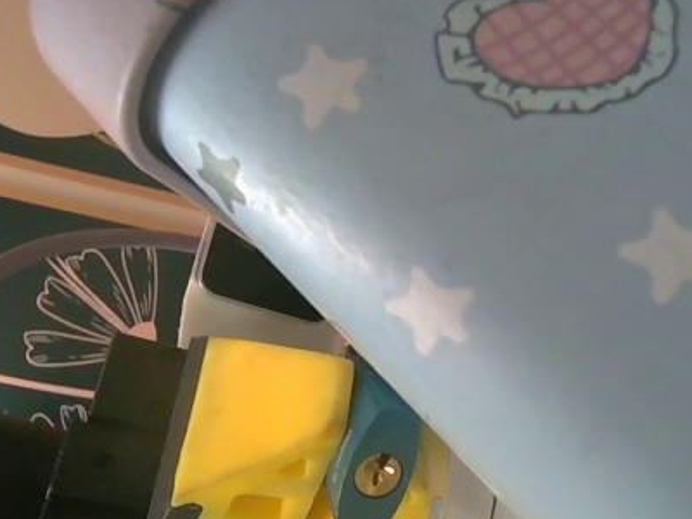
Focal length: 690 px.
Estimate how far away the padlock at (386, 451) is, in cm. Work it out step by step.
True size ≈ 1.4 cm
Edge pixels: (343, 443), (418, 458)
Size in pixels = √((418 - 343)² + (458 - 443)²) = 76 px
Depth = focal length · true size / size in pixels = 690 · 1.4 / 76 = 12.7 cm
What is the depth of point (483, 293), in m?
0.06
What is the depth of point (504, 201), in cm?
6.2
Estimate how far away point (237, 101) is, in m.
0.07
